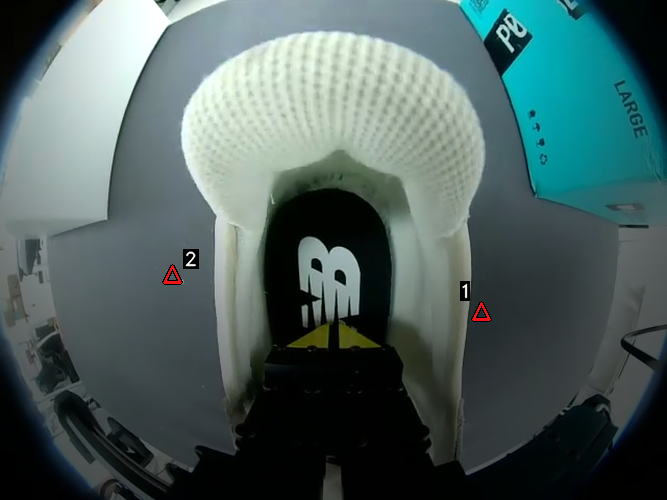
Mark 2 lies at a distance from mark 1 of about 9.4 inches.
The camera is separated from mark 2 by 5.3 inches.
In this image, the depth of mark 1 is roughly 5.4 inches.
